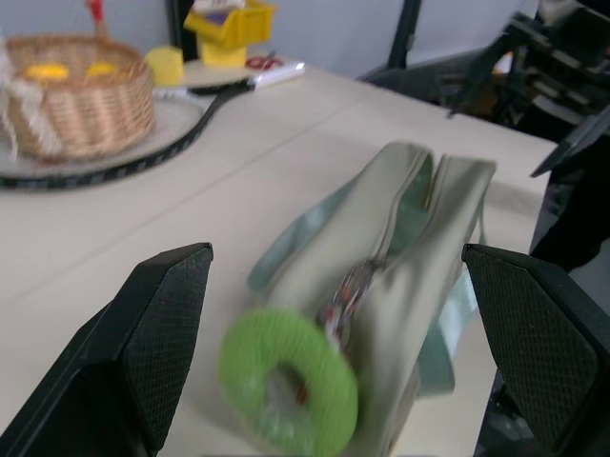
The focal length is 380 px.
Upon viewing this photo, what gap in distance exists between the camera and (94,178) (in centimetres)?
44.1

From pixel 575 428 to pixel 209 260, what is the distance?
8.6cm

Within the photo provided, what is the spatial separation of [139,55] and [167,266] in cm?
54.9

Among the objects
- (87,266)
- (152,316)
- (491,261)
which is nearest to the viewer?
(152,316)

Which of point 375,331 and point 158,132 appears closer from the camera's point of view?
point 375,331

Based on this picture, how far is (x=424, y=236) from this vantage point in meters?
0.20

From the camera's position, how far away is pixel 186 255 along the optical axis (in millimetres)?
86

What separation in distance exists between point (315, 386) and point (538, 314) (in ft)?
0.33

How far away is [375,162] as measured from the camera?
274mm

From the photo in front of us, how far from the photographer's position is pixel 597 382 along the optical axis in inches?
2.28

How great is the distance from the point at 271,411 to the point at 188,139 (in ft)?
1.48

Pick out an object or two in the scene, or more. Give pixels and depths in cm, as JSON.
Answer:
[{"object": "desk", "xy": [143, 220], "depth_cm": 41.1}, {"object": "plush keychain", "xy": [289, 380], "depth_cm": 15.6}, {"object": "green pouch", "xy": [405, 256], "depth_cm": 18.2}, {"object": "wicker basket", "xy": [71, 89], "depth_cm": 42.3}]

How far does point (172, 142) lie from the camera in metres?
0.51

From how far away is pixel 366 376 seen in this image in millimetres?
156

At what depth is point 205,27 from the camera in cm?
76.4

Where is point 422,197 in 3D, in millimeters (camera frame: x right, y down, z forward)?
(76, -20, 241)

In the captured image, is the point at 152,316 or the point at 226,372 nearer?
the point at 152,316

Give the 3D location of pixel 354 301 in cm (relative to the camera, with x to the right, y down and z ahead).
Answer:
(2.2, 3.2, 16.6)
